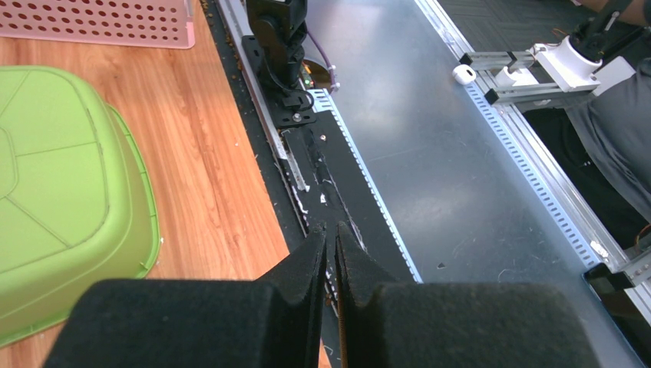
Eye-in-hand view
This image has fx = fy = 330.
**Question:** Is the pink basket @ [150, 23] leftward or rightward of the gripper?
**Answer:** left

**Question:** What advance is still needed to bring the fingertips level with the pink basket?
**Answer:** about 35.6 cm

